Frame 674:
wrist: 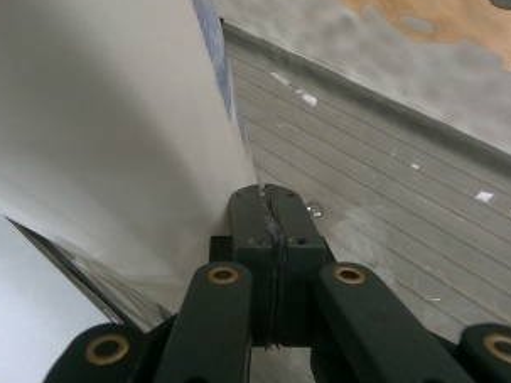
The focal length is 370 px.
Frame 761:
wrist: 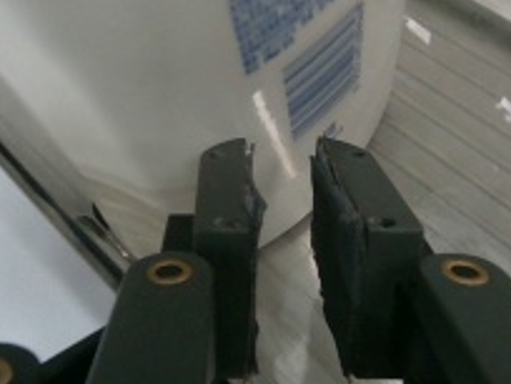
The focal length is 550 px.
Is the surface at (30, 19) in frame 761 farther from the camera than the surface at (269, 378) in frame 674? No
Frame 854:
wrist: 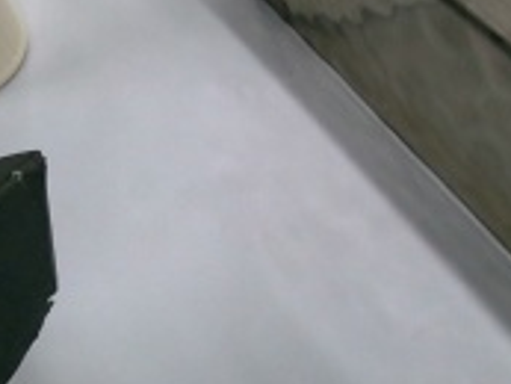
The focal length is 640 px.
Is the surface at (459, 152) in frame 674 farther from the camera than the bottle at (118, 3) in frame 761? Yes
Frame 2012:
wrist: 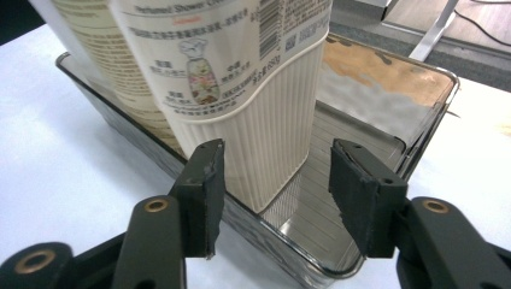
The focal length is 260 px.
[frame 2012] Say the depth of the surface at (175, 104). 9.7 centimetres
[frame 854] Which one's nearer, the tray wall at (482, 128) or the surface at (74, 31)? The tray wall at (482, 128)
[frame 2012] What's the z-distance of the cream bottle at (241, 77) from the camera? 9.7 centimetres
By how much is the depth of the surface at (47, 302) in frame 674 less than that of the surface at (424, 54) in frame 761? 2.6 centimetres
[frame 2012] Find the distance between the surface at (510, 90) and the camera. 107.1 centimetres
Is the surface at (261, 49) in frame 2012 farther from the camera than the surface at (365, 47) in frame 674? No
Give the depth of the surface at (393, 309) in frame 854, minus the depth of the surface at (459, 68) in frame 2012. -96.4 centimetres
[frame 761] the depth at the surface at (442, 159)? 17.3 centimetres
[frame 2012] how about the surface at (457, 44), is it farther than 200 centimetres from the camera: No
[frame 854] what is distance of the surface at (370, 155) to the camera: 23.4 centimetres
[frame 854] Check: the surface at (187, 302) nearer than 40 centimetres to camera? Yes
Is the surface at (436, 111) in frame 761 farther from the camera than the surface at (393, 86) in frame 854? No
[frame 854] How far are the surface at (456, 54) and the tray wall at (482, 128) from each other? 2.4 centimetres
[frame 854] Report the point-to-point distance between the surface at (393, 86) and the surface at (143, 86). 10.1 centimetres
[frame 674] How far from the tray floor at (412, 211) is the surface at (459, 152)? 3.8 centimetres
